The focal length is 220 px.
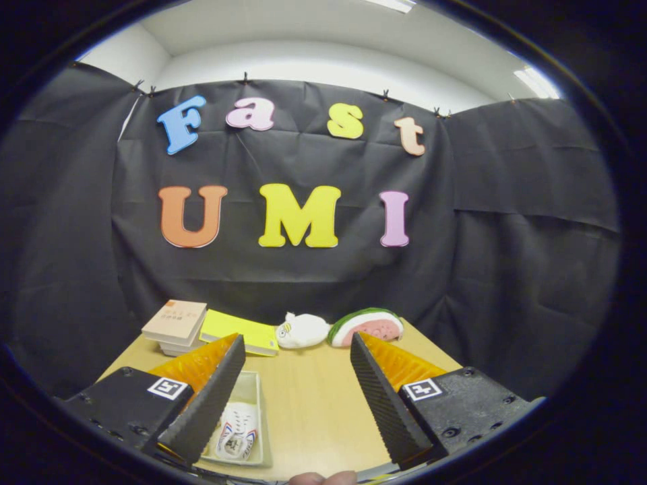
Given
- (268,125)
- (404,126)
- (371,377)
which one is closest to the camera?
(371,377)

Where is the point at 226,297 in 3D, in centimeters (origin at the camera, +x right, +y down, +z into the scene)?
(-41.7, 27.3, 84.5)

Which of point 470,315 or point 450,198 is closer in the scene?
point 470,315

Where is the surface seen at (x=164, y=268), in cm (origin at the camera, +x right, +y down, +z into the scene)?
(-70.4, 13.0, 77.0)

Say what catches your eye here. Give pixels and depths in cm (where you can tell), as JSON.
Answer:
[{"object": "light wooden table", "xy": [309, 403], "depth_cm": 39.0}, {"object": "white plush toy", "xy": [301, 331], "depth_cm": 66.3}, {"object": "watermelon-slice plush", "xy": [367, 325], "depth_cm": 69.2}, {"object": "white shoe", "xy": [236, 431]}, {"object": "pale translucent plastic storage box", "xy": [253, 391]}, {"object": "flat yellow booklet", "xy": [240, 327], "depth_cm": 63.1}]

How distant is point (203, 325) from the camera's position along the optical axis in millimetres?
533

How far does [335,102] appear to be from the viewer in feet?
2.905

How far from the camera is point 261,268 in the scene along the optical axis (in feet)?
2.878

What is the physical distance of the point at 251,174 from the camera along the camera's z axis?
838 mm

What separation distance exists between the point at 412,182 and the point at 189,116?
1185 millimetres

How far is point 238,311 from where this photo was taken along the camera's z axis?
2.817ft

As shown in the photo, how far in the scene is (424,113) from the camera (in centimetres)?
101.0

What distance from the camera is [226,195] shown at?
2.699 feet

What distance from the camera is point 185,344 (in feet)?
1.503

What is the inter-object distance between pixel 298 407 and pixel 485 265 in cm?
106.7

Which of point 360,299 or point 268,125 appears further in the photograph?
point 360,299

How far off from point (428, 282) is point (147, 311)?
1490 millimetres

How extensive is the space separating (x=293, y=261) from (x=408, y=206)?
2.089 ft
